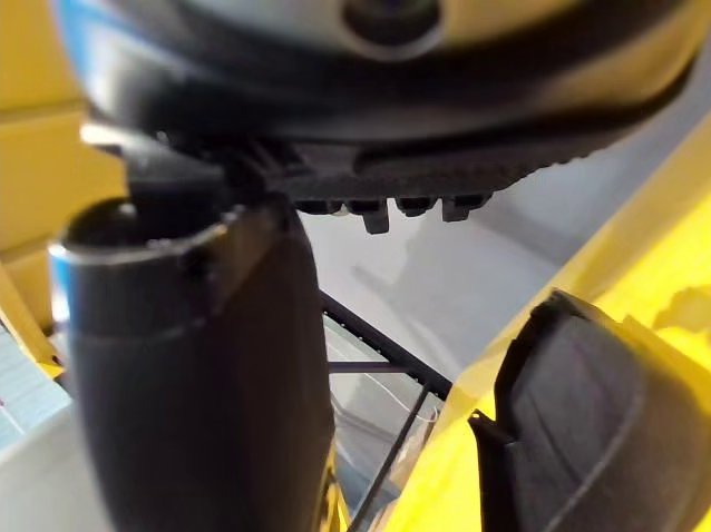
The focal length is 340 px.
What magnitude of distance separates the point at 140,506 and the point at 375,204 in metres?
0.088

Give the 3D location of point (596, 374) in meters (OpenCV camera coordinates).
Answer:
(0.104, 0.047, 0.142)

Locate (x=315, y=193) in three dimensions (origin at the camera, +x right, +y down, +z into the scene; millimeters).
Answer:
(-9, -16, 76)

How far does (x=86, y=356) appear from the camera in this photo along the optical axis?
0.040 meters

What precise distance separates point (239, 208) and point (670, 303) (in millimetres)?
294

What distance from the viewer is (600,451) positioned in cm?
12.2

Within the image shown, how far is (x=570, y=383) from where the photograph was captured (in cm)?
15.8

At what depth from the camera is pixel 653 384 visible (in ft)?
0.374

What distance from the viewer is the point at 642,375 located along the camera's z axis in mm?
119

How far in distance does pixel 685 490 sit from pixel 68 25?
209 mm

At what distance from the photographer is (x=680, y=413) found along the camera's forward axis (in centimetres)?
10.9

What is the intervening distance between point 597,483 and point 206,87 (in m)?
0.168

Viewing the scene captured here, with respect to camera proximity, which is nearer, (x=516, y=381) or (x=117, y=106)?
(x=117, y=106)

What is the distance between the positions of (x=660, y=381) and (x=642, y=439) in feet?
0.071

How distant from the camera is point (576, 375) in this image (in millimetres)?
156

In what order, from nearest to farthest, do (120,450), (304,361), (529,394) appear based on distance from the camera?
(120,450) → (304,361) → (529,394)

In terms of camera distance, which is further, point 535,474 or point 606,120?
point 535,474

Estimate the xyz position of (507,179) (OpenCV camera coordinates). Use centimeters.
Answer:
(3.5, -2.0, 7.7)

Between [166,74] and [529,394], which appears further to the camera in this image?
[529,394]

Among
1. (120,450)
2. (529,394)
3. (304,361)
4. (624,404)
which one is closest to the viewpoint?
(120,450)

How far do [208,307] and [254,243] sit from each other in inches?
0.51

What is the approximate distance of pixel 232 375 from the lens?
4.5 cm

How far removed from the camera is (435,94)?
52 mm
